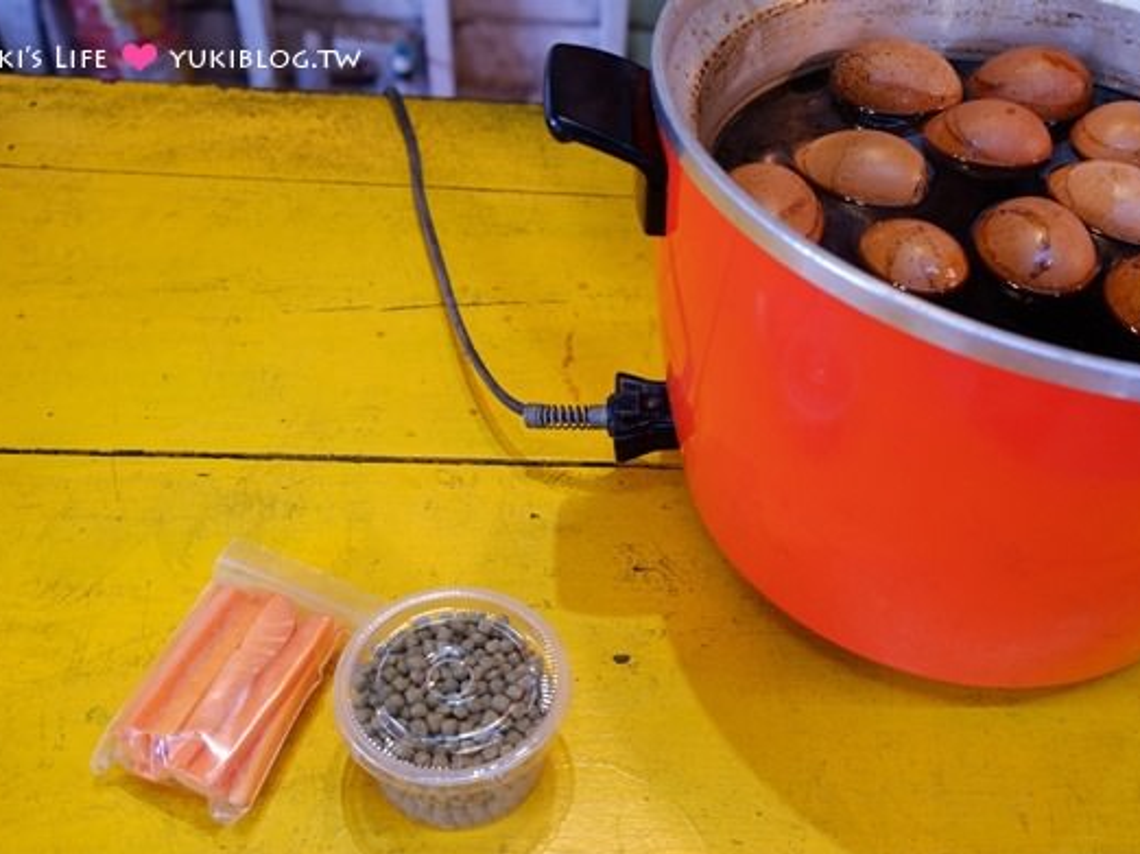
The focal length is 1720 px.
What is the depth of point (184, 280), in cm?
76.4
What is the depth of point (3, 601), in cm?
64.4
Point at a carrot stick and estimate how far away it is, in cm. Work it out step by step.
Pixel: (276, 724)
Endpoints: (228, 807), (335, 623)
Size in pixels = √((335 − 228)² + (807 − 623)²) = 213 px
Real size ≈ 7.5 cm
Depth = focal length × real size ÷ size in pixels = 1720 × 7.5 ÷ 213 = 60.6 cm
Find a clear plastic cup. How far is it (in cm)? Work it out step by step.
Pixel: (453, 702)
Endpoints: (426, 822), (479, 588)
Size in pixels = √((479 − 426)² + (822 − 588)²) = 240 px
Real size ≈ 8.3 cm
Depth = focal length × real size ÷ size in pixels = 1720 × 8.3 ÷ 240 = 59.5 cm
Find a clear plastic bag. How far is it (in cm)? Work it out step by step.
Pixel: (234, 680)
Endpoints: (156, 780), (317, 571)
Size in pixels = √((317 − 156)² + (780 − 571)²) = 264 px
Real size ≈ 9.5 cm
Depth = focal length × real size ÷ size in pixels = 1720 × 9.5 ÷ 264 = 61.9 cm
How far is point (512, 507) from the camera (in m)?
0.694
